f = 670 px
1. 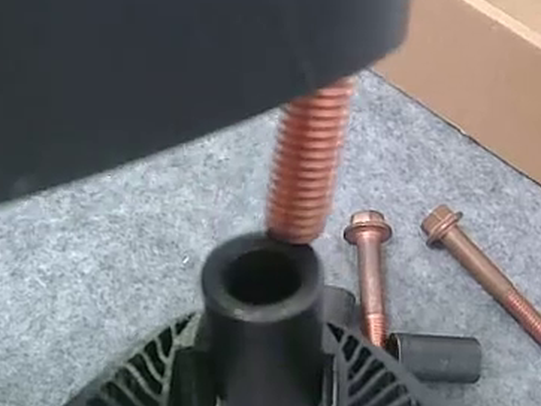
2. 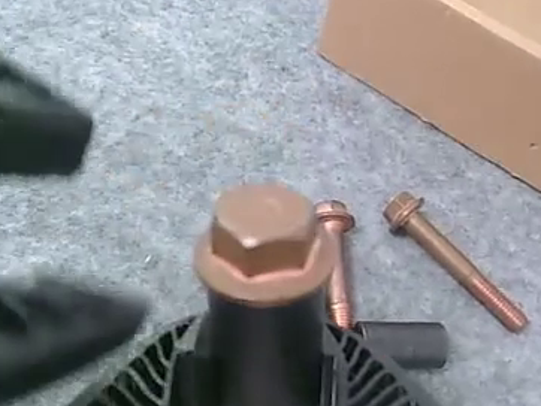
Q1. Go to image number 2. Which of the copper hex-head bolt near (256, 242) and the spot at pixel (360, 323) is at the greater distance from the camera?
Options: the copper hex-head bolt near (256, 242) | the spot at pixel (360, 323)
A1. the spot at pixel (360, 323)

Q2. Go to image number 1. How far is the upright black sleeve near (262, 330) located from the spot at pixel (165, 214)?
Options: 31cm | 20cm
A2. 20cm

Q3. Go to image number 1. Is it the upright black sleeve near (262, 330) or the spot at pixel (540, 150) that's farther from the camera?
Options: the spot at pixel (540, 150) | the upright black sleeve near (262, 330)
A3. the spot at pixel (540, 150)

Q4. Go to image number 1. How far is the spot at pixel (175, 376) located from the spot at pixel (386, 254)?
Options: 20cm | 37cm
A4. 20cm

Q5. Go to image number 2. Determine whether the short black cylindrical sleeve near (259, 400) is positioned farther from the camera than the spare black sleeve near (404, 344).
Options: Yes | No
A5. No

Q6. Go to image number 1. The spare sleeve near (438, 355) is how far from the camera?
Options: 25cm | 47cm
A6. 25cm

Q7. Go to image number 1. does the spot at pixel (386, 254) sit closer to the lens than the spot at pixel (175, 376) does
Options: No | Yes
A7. No

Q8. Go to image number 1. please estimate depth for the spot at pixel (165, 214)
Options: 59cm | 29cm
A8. 29cm

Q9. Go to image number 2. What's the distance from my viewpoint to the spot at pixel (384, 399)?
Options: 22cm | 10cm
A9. 10cm

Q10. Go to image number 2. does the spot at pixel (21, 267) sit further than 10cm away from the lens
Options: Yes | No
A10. Yes

